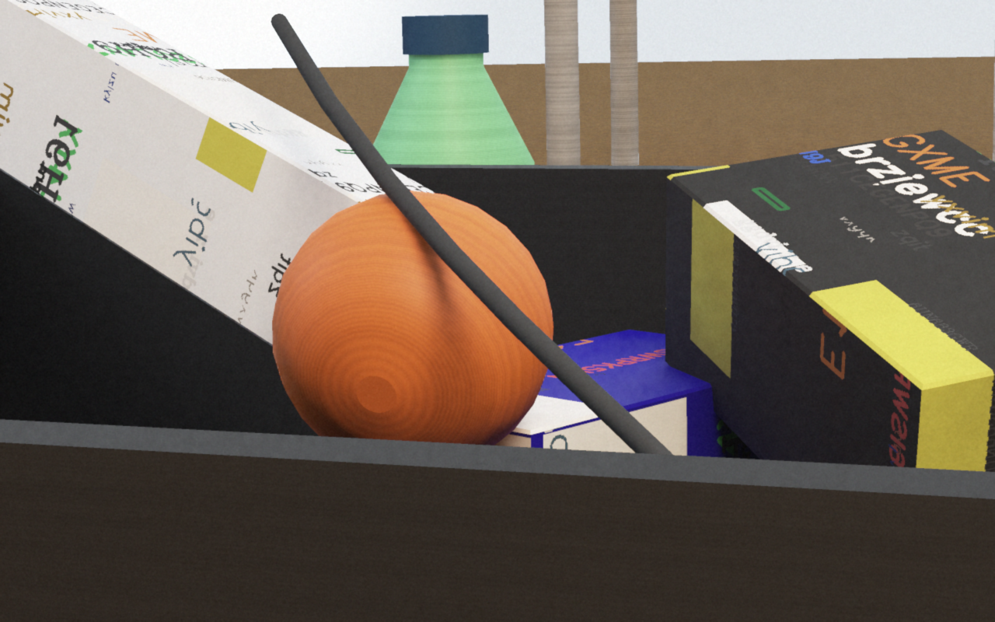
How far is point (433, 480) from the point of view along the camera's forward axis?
0.234 metres

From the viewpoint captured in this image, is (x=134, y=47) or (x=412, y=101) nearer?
(x=134, y=47)

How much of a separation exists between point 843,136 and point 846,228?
1.914 m

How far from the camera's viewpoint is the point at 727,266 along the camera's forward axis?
0.465 metres

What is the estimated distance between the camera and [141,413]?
69.1 centimetres

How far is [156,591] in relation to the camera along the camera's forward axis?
249 mm

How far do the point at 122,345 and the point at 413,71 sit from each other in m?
0.140

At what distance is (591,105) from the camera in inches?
121.93

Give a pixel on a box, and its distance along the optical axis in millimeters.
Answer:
[842, 301], 423 millimeters

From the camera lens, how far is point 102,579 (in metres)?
0.251

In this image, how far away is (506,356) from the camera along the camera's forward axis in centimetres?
41.2

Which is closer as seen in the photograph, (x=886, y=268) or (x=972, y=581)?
(x=972, y=581)

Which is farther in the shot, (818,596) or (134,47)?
(134,47)

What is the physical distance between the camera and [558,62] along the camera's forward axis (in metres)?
1.620

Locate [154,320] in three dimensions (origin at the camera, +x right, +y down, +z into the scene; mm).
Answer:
(-119, 3, 683)

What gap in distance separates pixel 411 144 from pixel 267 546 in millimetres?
430

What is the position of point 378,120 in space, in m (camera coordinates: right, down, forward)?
(-0.170, -0.273, 2.830)

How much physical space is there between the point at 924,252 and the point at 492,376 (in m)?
0.106
